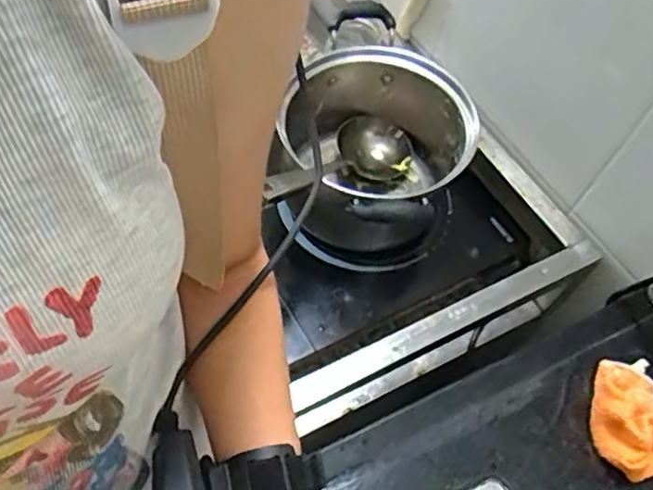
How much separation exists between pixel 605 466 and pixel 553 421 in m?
0.05

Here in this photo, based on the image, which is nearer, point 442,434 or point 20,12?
point 20,12

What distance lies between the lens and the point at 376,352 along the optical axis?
1.980ft

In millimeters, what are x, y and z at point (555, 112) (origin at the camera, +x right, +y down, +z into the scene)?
(226, -130, 703)

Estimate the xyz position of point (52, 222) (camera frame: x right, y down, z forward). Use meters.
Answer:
(-0.088, -0.007, 0.198)

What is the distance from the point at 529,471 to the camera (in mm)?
530

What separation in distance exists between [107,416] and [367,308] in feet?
1.29

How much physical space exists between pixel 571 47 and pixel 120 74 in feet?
1.87

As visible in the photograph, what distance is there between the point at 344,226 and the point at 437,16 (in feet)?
0.83

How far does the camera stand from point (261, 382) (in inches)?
14.93

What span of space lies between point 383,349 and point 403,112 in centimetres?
28.5

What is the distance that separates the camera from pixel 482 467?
52.8cm

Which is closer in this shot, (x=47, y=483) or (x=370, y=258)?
(x=47, y=483)

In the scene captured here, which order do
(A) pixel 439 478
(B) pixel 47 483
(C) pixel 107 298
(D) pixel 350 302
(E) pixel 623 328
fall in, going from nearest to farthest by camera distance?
(C) pixel 107 298, (B) pixel 47 483, (A) pixel 439 478, (E) pixel 623 328, (D) pixel 350 302

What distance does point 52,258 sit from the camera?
0.20 m

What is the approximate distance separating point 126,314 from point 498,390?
1.327 feet

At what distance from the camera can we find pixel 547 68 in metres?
0.69

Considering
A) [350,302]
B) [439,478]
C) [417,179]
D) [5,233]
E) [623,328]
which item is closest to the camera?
[5,233]

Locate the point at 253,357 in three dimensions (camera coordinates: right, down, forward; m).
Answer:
(-0.045, 0.069, 0.384)

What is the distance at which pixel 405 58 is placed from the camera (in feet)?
2.32

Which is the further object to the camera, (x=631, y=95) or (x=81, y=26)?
(x=631, y=95)

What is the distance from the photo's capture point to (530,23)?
0.69m

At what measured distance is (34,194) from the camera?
7.50 inches
